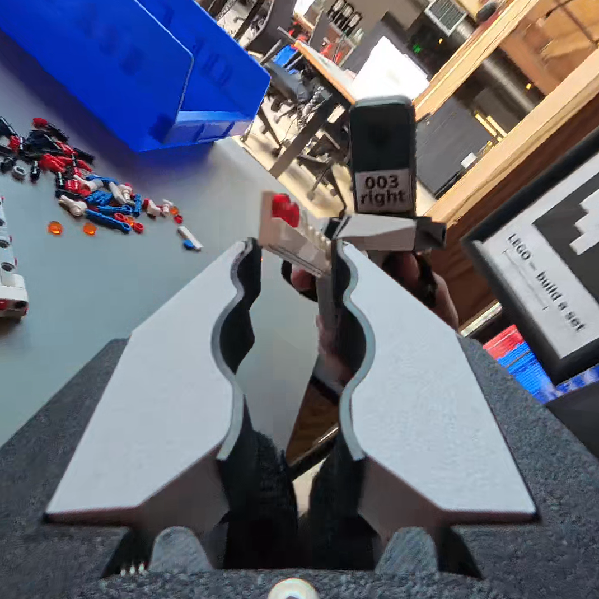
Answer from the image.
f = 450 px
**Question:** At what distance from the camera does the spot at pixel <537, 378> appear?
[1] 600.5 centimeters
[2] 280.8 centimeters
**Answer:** 2

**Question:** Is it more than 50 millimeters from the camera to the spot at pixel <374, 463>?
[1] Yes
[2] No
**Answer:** 1

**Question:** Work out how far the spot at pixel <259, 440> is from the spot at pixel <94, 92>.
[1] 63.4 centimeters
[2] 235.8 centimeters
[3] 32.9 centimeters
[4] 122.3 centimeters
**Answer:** 3

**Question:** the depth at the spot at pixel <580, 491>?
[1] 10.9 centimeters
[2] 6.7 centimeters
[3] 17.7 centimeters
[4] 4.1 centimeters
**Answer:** 2

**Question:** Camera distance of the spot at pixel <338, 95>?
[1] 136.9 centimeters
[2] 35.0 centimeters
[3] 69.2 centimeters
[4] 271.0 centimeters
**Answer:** 4

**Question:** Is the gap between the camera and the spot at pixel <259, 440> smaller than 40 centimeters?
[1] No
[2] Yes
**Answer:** 2

